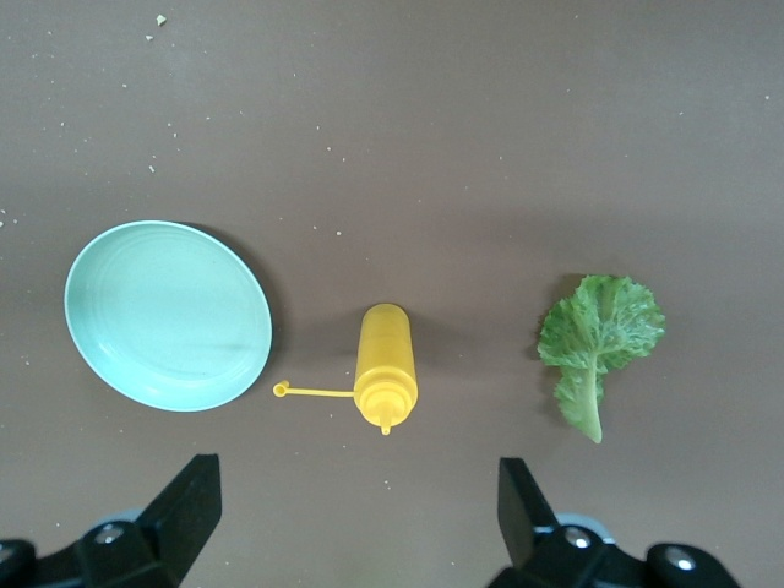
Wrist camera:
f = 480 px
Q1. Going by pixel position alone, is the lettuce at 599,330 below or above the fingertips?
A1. above

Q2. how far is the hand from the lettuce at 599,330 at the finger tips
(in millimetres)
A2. approx. 361 mm

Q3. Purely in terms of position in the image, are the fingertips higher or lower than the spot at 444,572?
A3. higher

